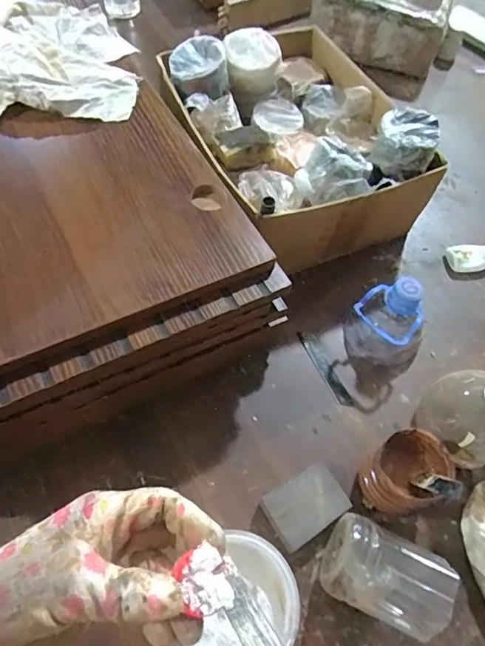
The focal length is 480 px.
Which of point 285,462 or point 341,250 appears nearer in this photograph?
point 285,462

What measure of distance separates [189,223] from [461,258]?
14.63 inches

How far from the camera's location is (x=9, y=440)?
1.352 feet

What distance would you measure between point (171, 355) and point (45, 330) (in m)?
0.11

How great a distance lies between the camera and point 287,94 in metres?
0.64

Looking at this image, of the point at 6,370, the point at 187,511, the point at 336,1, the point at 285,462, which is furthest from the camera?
the point at 336,1

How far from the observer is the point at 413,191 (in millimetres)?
544

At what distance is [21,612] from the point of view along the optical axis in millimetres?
233

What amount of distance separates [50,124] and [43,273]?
19.2 cm

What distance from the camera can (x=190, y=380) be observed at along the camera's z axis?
511mm

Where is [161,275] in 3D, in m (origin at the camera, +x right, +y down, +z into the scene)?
(-0.068, -0.040, 0.404)

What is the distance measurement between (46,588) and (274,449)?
27.7cm

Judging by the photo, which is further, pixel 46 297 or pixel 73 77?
pixel 73 77

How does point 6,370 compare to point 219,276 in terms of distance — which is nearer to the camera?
point 6,370

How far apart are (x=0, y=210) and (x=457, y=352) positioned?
0.51m

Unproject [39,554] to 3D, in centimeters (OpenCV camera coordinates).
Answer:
(-10.5, 12.0, 24.8)

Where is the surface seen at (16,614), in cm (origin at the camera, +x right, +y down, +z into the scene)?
(-11.0, 14.1, 23.3)

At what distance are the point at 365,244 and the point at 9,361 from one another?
438 millimetres

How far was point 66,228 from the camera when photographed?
16.95 inches

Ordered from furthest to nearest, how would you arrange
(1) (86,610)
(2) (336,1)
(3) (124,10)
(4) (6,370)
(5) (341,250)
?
(3) (124,10), (2) (336,1), (5) (341,250), (4) (6,370), (1) (86,610)

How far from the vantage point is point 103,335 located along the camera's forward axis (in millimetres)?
380

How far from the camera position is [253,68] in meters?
0.61

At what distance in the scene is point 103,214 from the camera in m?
0.44
